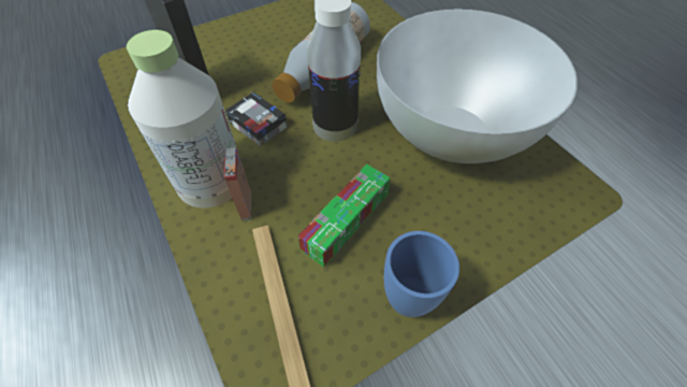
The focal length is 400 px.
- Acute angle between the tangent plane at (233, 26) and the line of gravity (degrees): 90 degrees
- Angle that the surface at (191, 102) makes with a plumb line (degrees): 34 degrees
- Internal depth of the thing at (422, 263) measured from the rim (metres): 0.060 meters
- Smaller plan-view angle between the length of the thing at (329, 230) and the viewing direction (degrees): 38 degrees
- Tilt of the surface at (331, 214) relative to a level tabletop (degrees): 0 degrees
